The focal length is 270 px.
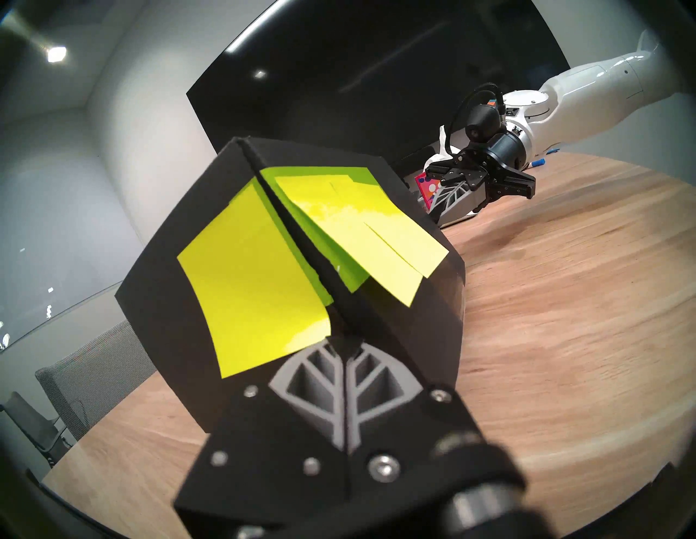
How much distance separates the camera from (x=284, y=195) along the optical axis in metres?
0.11

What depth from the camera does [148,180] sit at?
188.5 centimetres

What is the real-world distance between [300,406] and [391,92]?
122.8 cm

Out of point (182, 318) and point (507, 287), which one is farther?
point (507, 287)

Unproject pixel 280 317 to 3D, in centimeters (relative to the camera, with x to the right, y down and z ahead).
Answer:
(-3.1, 2.4, 12.3)

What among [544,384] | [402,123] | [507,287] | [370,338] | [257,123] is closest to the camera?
[370,338]

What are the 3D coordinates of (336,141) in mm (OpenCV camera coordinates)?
(-45, -571, 1175)

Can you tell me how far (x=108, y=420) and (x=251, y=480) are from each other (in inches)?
25.82

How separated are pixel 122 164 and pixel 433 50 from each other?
248.3 centimetres

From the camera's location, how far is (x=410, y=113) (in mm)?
1028

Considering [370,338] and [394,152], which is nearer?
[370,338]

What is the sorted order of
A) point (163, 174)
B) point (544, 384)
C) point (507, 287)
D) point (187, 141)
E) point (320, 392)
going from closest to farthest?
point (320, 392), point (544, 384), point (507, 287), point (187, 141), point (163, 174)

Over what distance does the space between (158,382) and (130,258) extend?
7.129 ft

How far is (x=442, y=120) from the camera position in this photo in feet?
3.27

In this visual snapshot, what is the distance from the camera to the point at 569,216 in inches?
12.52

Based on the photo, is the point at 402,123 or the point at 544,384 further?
the point at 402,123

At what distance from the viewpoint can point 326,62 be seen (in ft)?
3.45

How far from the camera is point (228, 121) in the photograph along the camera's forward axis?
1316 millimetres

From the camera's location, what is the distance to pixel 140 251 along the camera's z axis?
7.145 feet

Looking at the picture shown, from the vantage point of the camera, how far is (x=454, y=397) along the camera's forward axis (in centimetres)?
6.9

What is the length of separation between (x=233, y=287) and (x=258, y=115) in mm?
1415

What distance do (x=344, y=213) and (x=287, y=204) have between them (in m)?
0.03

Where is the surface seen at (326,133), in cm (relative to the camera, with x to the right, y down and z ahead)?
(-9.1, -61.3, 117.6)
